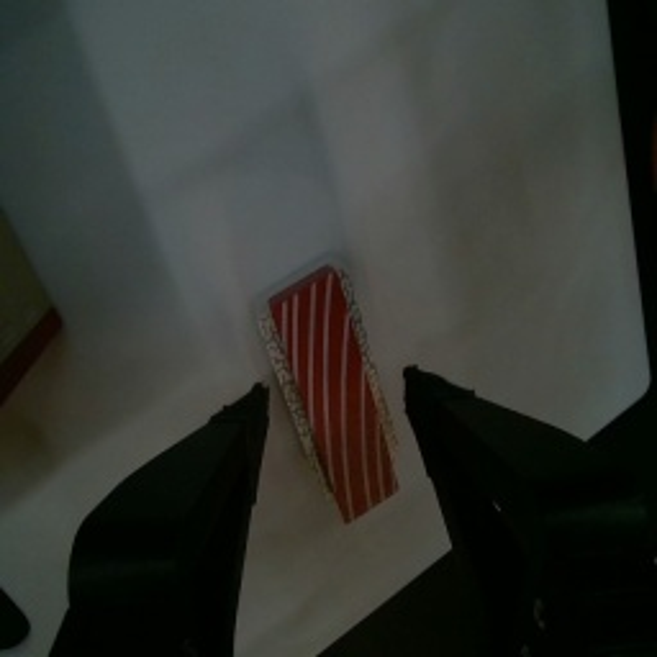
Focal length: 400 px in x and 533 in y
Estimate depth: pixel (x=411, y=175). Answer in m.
Roughly 0.169 meters.

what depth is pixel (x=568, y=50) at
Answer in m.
Pixel (x=568, y=50) sits about 0.170 meters away.

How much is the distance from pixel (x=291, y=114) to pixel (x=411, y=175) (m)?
Looks like 0.053 meters.

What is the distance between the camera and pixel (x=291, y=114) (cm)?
Estimated at 15.4 centimeters.

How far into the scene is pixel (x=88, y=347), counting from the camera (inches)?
I'd estimate 6.3 inches.

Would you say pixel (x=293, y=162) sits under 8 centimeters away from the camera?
no

